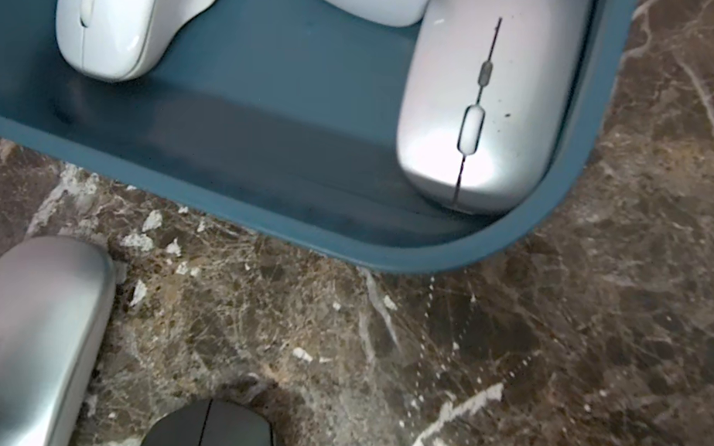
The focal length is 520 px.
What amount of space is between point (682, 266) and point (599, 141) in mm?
50

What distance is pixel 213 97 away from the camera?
23.3 centimetres

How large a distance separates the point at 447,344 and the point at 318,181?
0.078 metres

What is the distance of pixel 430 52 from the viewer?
18.1 centimetres

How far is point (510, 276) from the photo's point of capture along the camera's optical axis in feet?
0.607

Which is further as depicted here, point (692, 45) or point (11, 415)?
point (11, 415)

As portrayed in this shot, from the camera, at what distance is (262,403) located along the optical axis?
0.205 meters

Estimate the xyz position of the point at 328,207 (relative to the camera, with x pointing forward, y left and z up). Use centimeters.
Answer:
(20.7, 1.0, 0.6)

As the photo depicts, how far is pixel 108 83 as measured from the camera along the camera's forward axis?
9.76 inches

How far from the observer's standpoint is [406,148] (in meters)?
0.182

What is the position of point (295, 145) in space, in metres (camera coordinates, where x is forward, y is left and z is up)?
(0.217, 0.024, 0.030)

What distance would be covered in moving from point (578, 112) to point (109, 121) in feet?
0.668

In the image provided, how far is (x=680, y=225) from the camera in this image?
17.0 cm

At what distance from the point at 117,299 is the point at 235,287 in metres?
0.053

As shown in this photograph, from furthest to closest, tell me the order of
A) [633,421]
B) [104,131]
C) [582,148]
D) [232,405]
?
[104,131] > [232,405] > [633,421] > [582,148]

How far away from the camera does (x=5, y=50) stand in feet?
0.749

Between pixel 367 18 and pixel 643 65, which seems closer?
pixel 643 65

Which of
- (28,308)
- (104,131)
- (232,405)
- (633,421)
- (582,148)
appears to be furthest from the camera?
(104,131)

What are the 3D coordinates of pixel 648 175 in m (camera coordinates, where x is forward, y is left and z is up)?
(0.175, -0.106, 0.016)

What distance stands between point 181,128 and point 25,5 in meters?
0.080

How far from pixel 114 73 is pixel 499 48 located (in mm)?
160

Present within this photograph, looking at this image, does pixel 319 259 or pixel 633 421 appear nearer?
pixel 633 421

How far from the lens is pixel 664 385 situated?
0.164 meters
